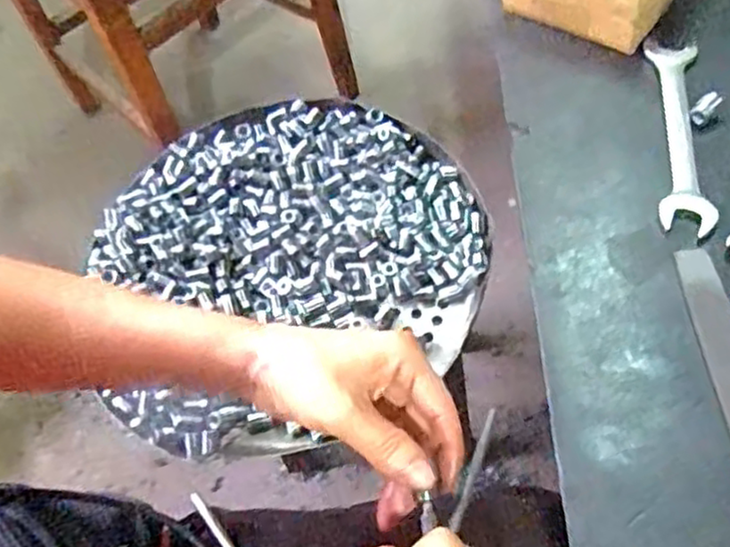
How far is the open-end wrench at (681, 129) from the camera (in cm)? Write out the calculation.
Edge pixels: (672, 49), (698, 239)
Real size across the view ≈ 12.7 cm
Size in pixels = sqrt((698 - 672)^2 + (239 - 49)^2) = 192 px
Focal length ≈ 710 px
Distance = focal length * real size / size in pixels = 710 * 12.7 / 192 = 47.0 cm
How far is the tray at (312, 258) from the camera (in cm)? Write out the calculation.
Edge pixels: (85, 271), (488, 268)
Real size across the view ≈ 38.5 cm
Size in pixels = sqrt((488 - 85)^2 + (271 - 268)^2) = 403 px
Distance = focal length * real size / size in pixels = 710 * 38.5 / 403 = 67.8 cm
